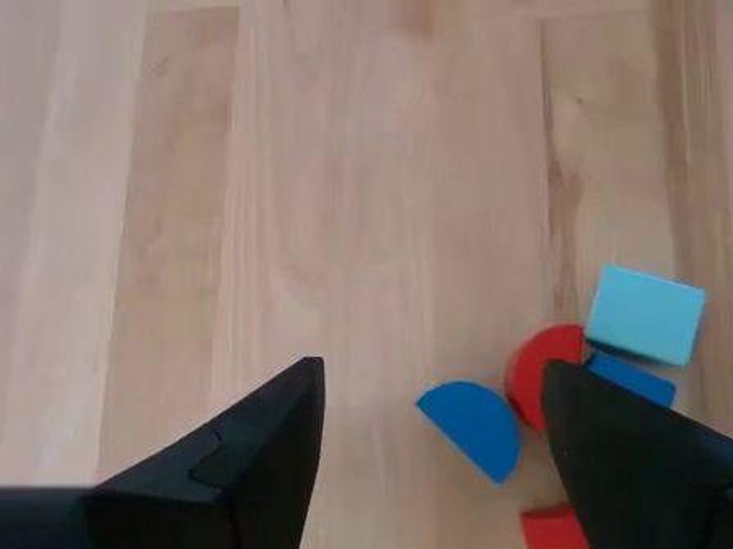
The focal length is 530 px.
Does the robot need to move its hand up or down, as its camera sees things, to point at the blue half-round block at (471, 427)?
Down.

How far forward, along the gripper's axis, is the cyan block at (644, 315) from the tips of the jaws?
3.1 in.

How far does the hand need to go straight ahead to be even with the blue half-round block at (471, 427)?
2.1 in.

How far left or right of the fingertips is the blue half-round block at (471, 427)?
0.7 in right.

